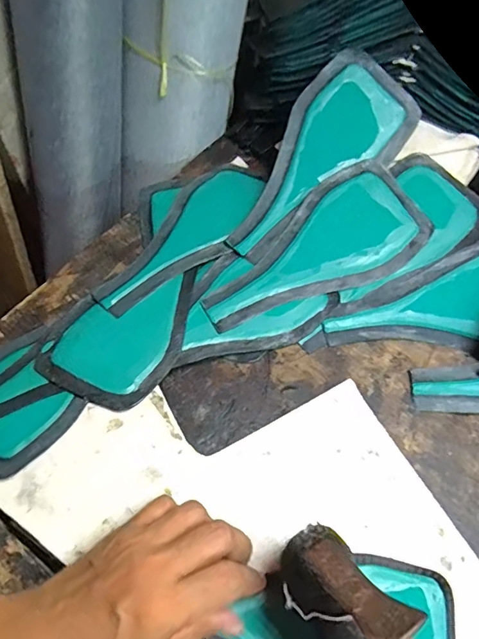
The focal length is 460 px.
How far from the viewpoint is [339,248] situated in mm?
417

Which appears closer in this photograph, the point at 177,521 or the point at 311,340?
the point at 177,521

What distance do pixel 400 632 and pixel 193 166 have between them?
452 mm

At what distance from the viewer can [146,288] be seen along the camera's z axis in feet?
1.324

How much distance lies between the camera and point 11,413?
13.23 inches

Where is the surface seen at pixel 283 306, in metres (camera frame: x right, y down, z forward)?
(0.039, -0.011, 0.405)

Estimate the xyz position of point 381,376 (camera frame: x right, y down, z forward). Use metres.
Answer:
(0.121, 0.048, 0.389)

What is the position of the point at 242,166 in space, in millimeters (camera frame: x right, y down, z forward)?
(3, -170, 506)

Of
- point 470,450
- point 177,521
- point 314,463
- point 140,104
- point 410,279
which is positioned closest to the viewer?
point 177,521

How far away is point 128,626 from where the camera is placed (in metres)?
0.221

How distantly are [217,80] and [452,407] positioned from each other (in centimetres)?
38.1

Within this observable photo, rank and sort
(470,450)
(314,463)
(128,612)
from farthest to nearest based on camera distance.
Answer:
(470,450)
(314,463)
(128,612)

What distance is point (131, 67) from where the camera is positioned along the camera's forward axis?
462 mm

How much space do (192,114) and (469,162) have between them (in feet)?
0.927

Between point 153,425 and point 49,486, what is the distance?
7.9cm

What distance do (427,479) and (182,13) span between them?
1.461 feet

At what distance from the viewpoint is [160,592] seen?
0.750 feet

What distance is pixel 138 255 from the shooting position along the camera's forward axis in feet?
1.416

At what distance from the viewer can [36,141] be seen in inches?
19.81

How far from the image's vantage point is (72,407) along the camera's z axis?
1.101 feet

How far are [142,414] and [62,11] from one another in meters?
0.357

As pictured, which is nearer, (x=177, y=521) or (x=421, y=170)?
(x=177, y=521)

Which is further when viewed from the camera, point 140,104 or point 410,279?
point 140,104
